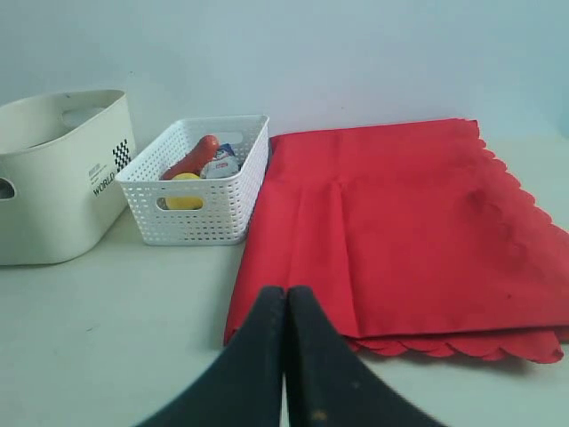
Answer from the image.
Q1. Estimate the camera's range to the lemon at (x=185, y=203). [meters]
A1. 0.492 m

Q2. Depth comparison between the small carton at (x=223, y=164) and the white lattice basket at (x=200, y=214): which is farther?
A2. the small carton

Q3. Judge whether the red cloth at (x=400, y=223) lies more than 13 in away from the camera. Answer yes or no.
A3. yes

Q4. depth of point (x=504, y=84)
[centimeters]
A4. 64.6 cm

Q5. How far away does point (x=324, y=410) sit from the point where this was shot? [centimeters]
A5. 6.4 cm

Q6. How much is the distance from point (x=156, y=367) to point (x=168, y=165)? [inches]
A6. 12.5 in

